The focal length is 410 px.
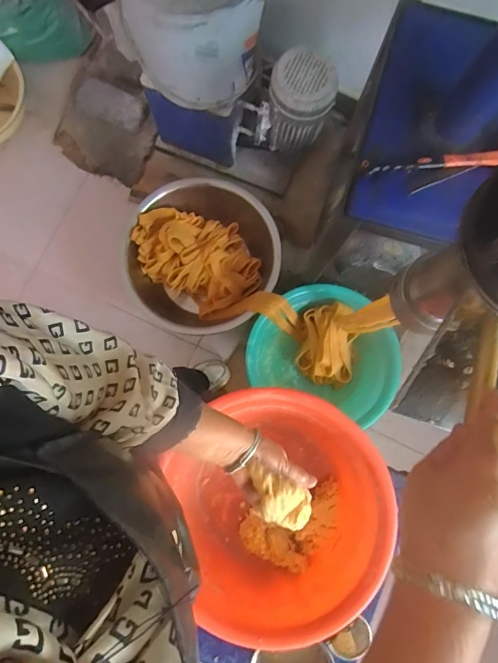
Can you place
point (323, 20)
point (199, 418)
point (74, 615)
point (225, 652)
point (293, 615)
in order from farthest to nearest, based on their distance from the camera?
point (323, 20), point (225, 652), point (293, 615), point (199, 418), point (74, 615)

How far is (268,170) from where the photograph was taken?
4.220 feet

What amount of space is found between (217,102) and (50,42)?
640 millimetres

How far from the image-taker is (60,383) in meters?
0.277

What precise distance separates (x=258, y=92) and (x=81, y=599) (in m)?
1.475

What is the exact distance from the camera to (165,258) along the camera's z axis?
4.003ft

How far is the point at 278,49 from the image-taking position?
1184 mm

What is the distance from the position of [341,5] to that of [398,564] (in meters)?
1.324

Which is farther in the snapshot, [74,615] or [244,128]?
[244,128]

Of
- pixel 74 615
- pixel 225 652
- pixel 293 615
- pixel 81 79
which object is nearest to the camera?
pixel 74 615

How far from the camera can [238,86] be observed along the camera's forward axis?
0.972m

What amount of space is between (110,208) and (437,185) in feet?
3.439

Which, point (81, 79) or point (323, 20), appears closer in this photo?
point (323, 20)

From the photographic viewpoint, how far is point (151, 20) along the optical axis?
0.768m

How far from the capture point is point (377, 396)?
1171 mm

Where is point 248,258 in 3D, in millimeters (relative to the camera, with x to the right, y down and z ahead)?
(-1, -224, 1282)

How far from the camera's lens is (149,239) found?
1.220 m

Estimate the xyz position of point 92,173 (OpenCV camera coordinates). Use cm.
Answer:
(-51.9, -52.4, 136.9)

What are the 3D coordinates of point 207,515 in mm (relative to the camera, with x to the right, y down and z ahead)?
(-86, 382, 851)

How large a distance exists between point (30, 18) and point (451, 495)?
1515mm

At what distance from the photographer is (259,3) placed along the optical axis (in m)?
0.788

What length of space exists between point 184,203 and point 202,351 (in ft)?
1.507

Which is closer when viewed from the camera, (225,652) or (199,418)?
(199,418)
